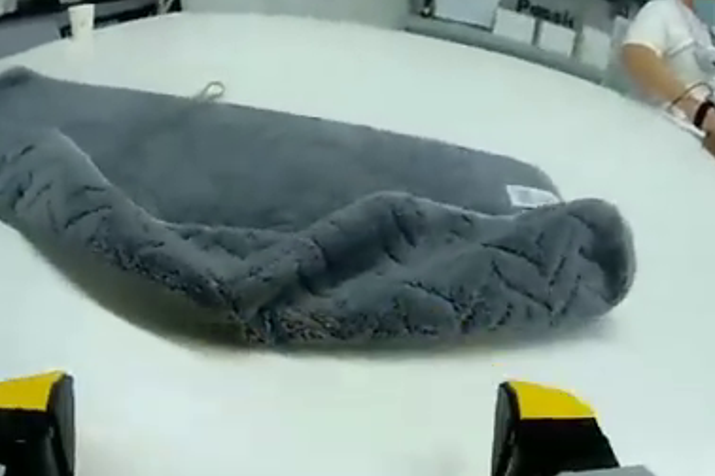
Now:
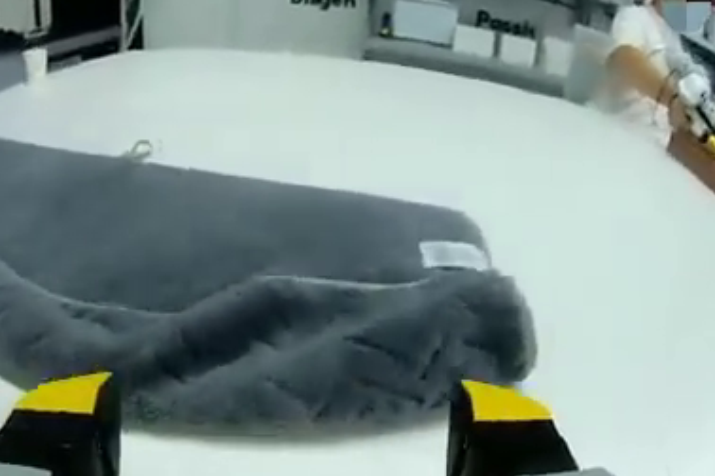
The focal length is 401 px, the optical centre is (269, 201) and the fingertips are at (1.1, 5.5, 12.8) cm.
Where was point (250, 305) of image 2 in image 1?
[375, 219]
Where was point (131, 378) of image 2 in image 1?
[264, 292]
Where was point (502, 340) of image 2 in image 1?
[609, 254]
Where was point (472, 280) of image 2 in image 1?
[577, 204]
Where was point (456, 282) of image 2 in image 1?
[561, 207]
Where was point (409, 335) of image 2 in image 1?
[535, 242]
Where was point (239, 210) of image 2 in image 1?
[326, 145]
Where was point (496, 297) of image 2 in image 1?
[602, 216]
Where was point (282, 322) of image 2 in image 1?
[406, 237]
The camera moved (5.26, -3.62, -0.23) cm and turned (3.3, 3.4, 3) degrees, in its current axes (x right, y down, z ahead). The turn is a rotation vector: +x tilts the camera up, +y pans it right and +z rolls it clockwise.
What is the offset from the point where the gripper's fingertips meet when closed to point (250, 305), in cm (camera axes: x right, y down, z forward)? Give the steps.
In image 1: (375, 219)
Lens distortion: small
Corrected for the turn = (375, 219) rotated by (-3.3, -3.4, -3) degrees = (352, 237)
Disparity in x = 352 − 250 = 102 px
Pixels from centre = 352 − 269 = 83 px
Depth = (focal length × move right − pixels from centre × move ahead) / disparity = (401 × 5.26 − 83 × (-0.23)) / 102 = (2109.26 − (-19.09)) / 102 = 2128.35 / 102 = 20.9 cm
Right of the camera ≈ -1.0 cm
Down from the camera ≈ 5.6 cm
From the fingertips = (right, down, depth) − fingertips = (-1.0, 5.6, 20.9) − (1.1, 5.5, 12.8) = (-2.1, 0.1, 8.1) cm
If I closed now, would that point be between the fingertips? no
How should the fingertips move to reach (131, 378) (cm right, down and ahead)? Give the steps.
In image 1: (264, 292)
Lens distortion: too large to triangulate
Estimated depth ≈ 16.6 cm
Right of the camera ≈ -6.5 cm
Down from the camera ≈ 8.3 cm
From the fingertips = (right, down, depth) − fingertips = (-6.5, 8.3, 16.6) − (1.1, 5.5, 12.8) = (-7.6, 2.8, 3.8) cm
If I closed now, would that point be between the fingertips? no
